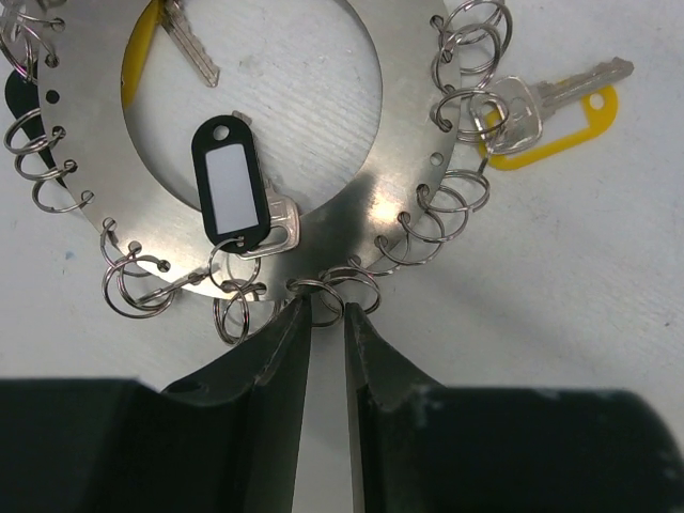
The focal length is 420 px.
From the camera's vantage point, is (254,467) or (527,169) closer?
(254,467)

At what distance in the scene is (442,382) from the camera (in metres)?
0.16

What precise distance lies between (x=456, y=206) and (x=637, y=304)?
0.08m

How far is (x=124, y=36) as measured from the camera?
142 mm

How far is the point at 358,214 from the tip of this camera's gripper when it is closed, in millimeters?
36

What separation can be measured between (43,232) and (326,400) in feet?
0.42

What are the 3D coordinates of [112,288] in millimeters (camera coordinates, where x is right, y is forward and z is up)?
(-88, 162, -10)

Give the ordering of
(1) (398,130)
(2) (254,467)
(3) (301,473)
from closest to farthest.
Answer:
(2) (254,467), (1) (398,130), (3) (301,473)

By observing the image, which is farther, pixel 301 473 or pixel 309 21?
pixel 301 473

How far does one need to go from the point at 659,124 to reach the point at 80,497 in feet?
0.62

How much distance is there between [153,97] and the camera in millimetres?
153

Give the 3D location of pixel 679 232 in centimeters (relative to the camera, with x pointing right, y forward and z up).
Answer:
(12.4, 15.1, 1.1)

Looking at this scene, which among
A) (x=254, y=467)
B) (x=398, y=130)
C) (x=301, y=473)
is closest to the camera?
(x=254, y=467)

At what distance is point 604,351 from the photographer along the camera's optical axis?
158 mm

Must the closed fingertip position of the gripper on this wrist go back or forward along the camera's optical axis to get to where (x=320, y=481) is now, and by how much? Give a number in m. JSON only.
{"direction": "forward", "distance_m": 0.019}

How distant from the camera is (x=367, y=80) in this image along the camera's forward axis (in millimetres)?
149

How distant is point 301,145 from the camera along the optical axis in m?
0.15

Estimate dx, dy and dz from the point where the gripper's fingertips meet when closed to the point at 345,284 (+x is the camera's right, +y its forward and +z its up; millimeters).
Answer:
(7, 7, 8)

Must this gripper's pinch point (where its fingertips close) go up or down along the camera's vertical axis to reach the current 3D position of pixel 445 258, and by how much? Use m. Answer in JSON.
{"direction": "up", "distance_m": 0.018}

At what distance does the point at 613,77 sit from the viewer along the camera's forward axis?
0.14 m

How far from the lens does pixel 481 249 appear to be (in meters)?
0.15

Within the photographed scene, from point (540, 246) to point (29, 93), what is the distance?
0.19 metres

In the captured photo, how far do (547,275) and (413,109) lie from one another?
7.8 cm

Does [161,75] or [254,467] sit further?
[161,75]

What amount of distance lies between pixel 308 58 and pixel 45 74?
90 millimetres

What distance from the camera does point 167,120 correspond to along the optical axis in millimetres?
154

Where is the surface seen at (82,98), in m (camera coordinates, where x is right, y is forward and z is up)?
(-0.089, 0.144, 0.056)
